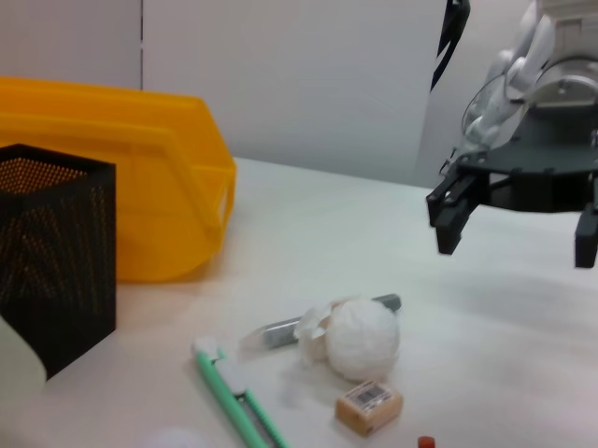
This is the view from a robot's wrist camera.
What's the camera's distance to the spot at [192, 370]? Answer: 34.1 cm
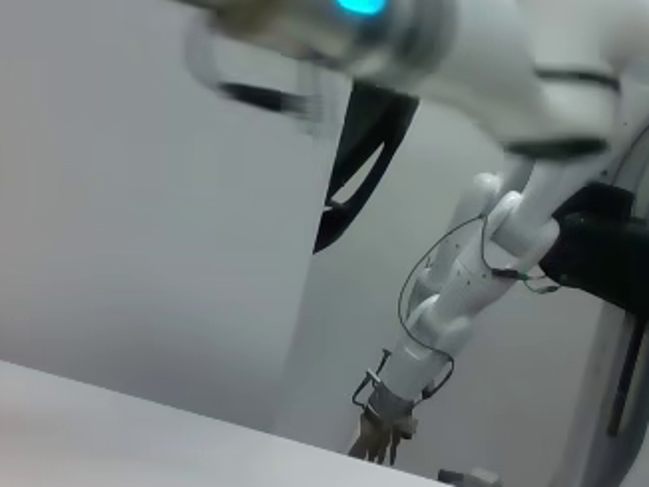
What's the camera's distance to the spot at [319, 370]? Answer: 266.3 cm
